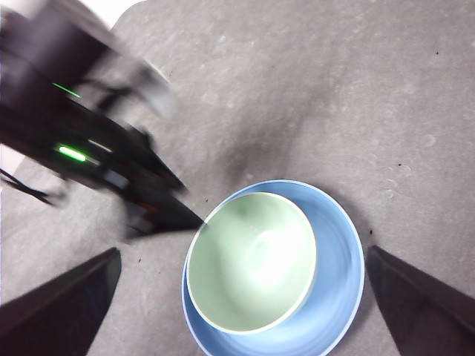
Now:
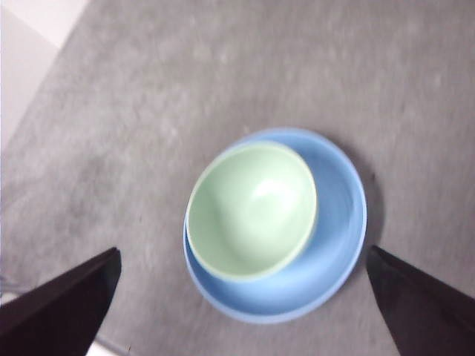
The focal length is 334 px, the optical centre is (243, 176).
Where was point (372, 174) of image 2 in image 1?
[370, 229]
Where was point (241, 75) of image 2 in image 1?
[246, 123]
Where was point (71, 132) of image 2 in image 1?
hidden
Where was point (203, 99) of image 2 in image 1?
[208, 143]
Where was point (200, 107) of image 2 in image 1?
[204, 151]
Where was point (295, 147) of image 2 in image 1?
[296, 198]
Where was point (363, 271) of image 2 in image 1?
[361, 325]
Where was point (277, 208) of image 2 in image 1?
[276, 257]
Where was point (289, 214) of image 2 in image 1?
[288, 264]
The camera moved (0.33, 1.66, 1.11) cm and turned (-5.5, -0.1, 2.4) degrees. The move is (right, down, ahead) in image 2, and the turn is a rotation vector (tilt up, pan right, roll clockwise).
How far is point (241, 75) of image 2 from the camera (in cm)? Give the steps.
In image 1: (246, 123)
Lens distortion: small
Without the rotation = (246, 123) rotated by (5.5, 0.1, -2.4) degrees = (244, 89)
Shift in y = 89 - 75 = 14 px
Pixels from centre = 89 - 176 = -87 px
Depth = (focal length * move down - pixels from centre * move ahead) / shift = (334 * 1.66 - (-87) * 1.11) / 14 = (554.44 - (-96.57)) / 14 = 651.01 / 14 = 46.5 cm
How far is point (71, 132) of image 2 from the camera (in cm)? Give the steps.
In image 1: hidden, so can't triangulate
Depth: about 62.2 cm
